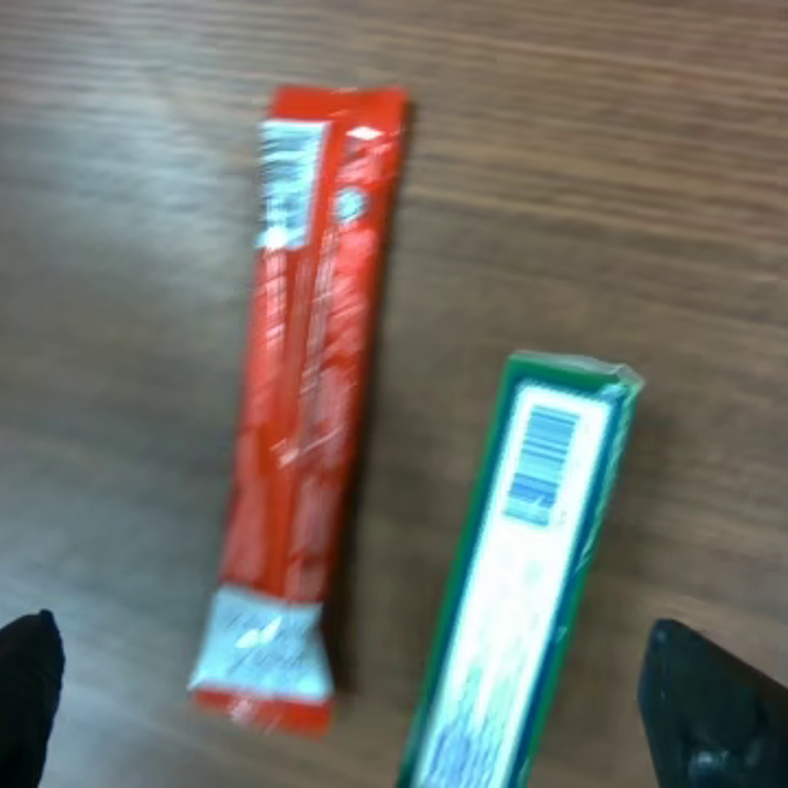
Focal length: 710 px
**camera view, up or down, to get the fingers pointed at the green pack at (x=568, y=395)**
Up.

**The gripper should point straight at the barcode at (x=548, y=434). How far must it move in each in-plane direction (m)?**
Right 0.037 metres, up 0.008 metres.

**Work out how the tool tip must move in its own frame to touch the red packet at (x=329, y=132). Measure in m.**
Left 0.006 metres, up 0.057 metres, forward 0.111 metres.

**Left or right: where is the green pack relative to the jaws?**
Right.

**Determine the axial distance between the fingertips and the barcode at (x=548, y=434). Measure in m.**
About 0.047 metres.

**How far is it, along the gripper's heading, from the fingertips to the green pack (m)?**
About 0.050 metres.

